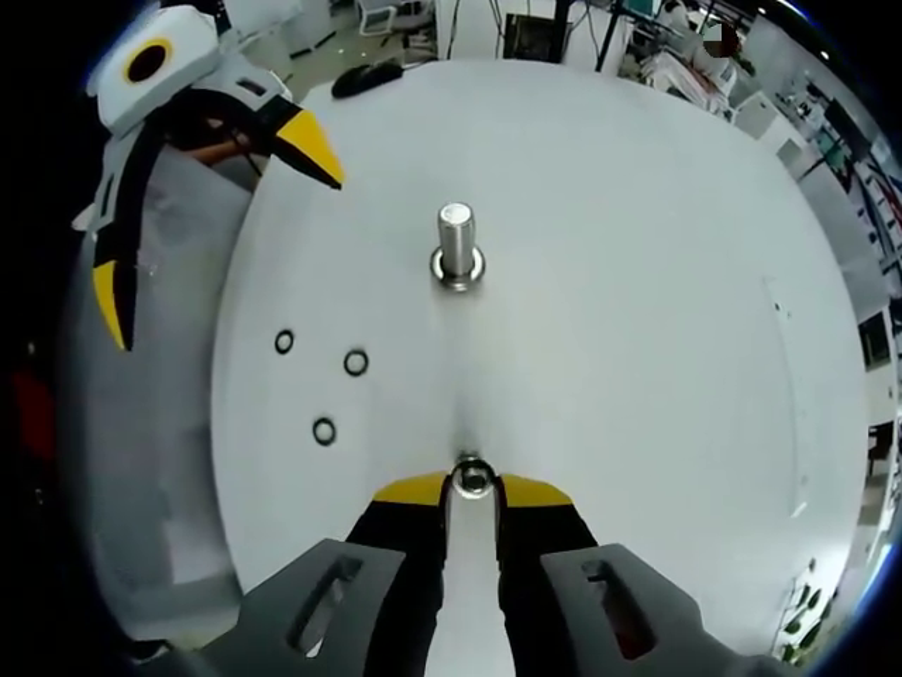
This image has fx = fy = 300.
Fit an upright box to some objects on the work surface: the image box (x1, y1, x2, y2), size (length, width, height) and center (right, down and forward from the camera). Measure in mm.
silver metal bolt: [431, 203, 485, 292], [34, 24, 65], [3, -49, 173] mm

